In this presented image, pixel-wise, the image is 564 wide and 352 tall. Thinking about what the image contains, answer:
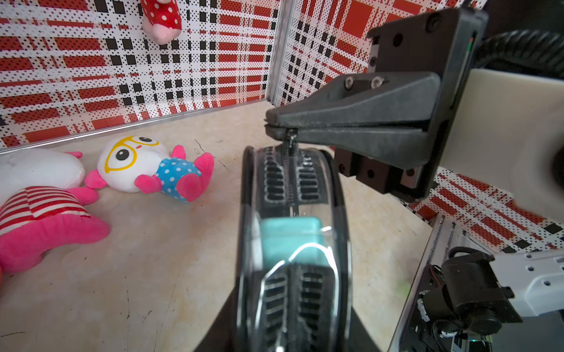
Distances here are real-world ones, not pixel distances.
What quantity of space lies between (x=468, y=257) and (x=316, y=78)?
63.3 centimetres

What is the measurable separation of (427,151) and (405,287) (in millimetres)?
410

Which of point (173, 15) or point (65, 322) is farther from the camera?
point (173, 15)

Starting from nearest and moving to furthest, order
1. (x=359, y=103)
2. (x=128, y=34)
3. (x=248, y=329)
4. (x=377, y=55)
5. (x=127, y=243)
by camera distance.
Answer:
(x=248, y=329)
(x=359, y=103)
(x=377, y=55)
(x=127, y=243)
(x=128, y=34)

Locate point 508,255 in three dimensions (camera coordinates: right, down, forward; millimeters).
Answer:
(324, 111, 286)

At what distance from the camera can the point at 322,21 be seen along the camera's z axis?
638 millimetres

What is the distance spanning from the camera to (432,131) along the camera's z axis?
108mm

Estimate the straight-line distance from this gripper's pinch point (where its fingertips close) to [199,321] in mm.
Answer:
277

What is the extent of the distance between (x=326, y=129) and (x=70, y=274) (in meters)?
0.42

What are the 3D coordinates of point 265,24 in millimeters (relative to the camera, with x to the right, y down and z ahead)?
(-65, -486, 685)

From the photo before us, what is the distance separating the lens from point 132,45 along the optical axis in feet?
1.57

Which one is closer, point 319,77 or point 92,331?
point 92,331

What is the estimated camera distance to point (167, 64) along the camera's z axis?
0.56m

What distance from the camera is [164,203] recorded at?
40.2 cm

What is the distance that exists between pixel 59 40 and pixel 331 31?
0.67 m

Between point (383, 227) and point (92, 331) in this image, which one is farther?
point (383, 227)

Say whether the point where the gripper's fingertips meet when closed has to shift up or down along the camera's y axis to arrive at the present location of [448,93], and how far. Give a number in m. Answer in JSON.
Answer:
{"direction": "up", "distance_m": 0.089}

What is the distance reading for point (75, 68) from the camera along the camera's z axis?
0.43m

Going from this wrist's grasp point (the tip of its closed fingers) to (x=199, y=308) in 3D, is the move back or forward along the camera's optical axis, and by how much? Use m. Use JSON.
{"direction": "forward", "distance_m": 0.205}

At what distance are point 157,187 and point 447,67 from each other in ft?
1.37

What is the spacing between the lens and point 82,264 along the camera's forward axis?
0.30m

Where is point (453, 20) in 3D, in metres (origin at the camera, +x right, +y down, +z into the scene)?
(0.079, -0.067, 0.092)

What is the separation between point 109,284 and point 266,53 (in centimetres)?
76.9

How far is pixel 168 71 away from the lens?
571mm

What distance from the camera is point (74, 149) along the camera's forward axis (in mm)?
430

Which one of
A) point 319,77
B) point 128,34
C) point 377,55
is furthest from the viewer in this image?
point 319,77

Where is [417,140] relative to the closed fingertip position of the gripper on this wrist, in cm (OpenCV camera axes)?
(7.2, -6.8, 1.2)
